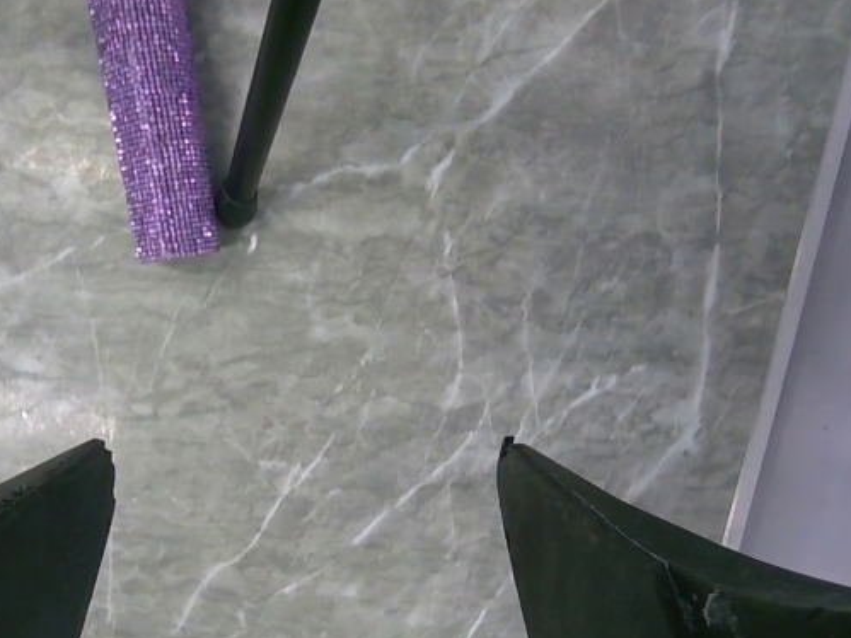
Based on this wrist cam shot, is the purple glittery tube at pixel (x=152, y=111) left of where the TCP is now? Yes.
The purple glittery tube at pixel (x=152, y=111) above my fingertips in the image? Yes.
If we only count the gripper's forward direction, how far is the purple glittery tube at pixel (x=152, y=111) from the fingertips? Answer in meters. 0.169 m.
